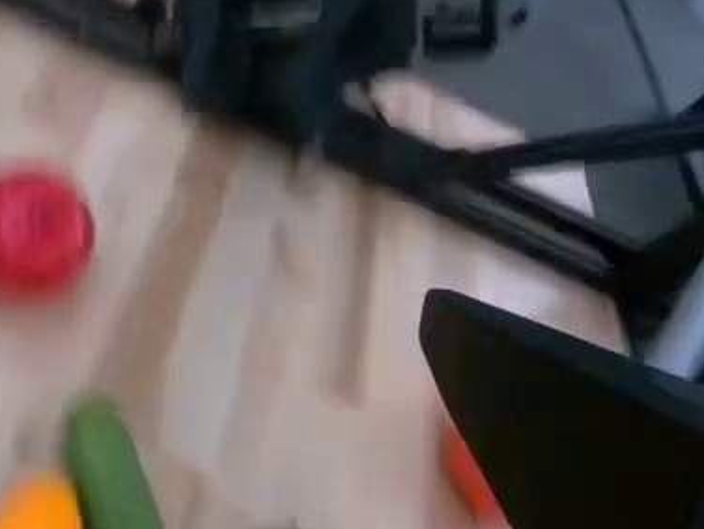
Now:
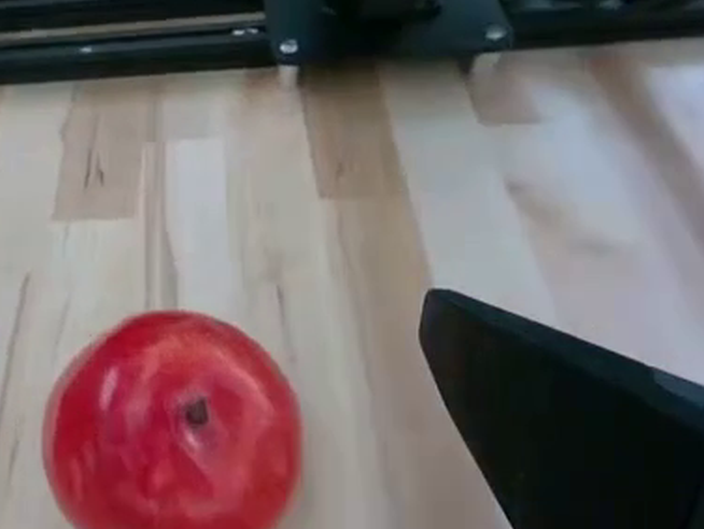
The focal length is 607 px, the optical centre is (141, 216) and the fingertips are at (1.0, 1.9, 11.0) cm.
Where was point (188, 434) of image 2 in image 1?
[39, 229]
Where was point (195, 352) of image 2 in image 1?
[59, 194]
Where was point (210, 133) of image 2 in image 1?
[132, 114]
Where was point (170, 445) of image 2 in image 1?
[27, 226]
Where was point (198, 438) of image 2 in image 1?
[41, 233]
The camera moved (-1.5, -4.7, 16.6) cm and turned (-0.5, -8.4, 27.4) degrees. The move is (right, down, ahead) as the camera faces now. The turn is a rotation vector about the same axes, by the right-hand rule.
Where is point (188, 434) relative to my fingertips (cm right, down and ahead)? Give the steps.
In image 1: (39, 229)
Lens distortion: small
Without the rotation = (39, 229) rotated by (0.5, 8.4, -27.4) degrees = (142, 248)
Parallax in y = 248 − 434 = -186 px
Pixels from centre = 248 − 216 = 32 px
Depth = (focal length × move down − pixels from centre × move ahead) ÷ parallax = (607 × (-4.7) − 32 × 16.6) ÷ (-186) = (-2852.9 − 531.2) ÷ (-186) = -3384.1 ÷ (-186) = 18.2 cm
Right of the camera = (x − centre x) × depth ÷ focal length = (188 − 141) × 18.2 ÷ 607 = 1.4 cm
Down from the camera = (y − centre y) × depth ÷ focal length = (434 − 216) × 18.2 ÷ 607 = 6.5 cm
Offset = (right, down, depth) − fingertips = (1.4, 6.5, 18.2) − (1.0, 1.9, 11.0) = (0.4, 4.6, 7.2) cm
Is that point where the fingertips would close? no
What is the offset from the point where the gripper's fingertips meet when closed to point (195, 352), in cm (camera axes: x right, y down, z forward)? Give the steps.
In image 1: (59, 194)
Lens distortion: small
Without the rotation = (59, 194) rotated by (0.5, 8.4, -27.4) degrees = (143, 208)
Parallax in y = 208 − 352 = -144 px
Pixels from centre = 208 − 216 = -8 px
Depth = (focal length × move down − pixels from centre × move ahead) ÷ parallax = (607 × (-4.7) − (-8) × 16.6) ÷ (-144) = (-2852.9 − (-132.8)) ÷ (-144) = -2720.1 ÷ (-144) = 18.9 cm
Right of the camera = (x − centre x) × depth ÷ focal length = (195 − 141) × 18.9 ÷ 607 = 1.7 cm
Down from the camera = (y − centre y) × depth ÷ focal length = (352 − 216) × 18.9 ÷ 607 = 4.2 cm
Offset = (right, down, depth) − fingertips = (1.7, 4.2, 18.9) − (1.0, 1.9, 11.0) = (0.7, 2.3, 7.9) cm
Is that point where the fingertips would close? no
